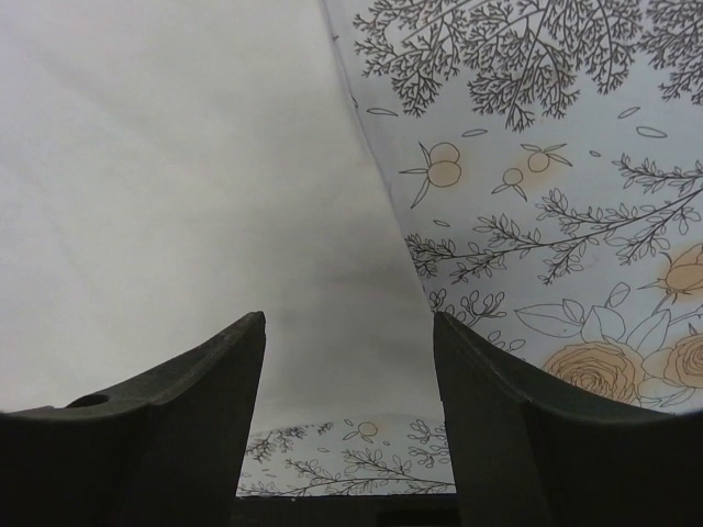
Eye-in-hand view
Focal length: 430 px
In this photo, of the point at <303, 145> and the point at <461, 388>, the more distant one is the point at <303, 145>.
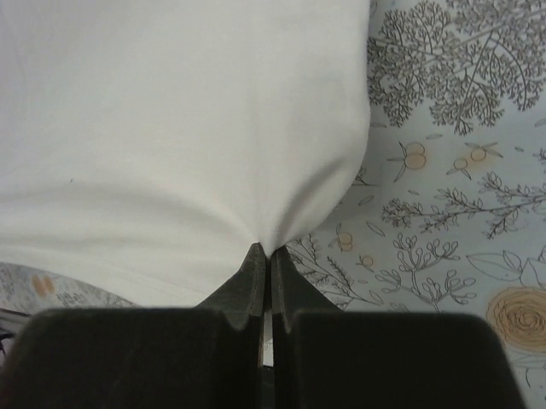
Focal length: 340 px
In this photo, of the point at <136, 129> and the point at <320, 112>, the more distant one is the point at <136, 129>.
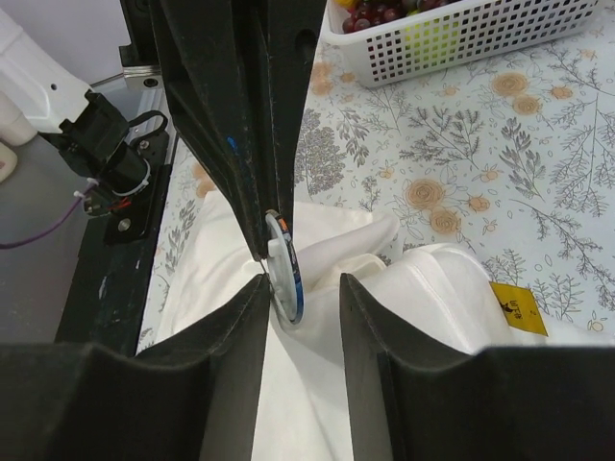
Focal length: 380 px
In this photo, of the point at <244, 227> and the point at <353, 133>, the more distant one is the point at <353, 133>.
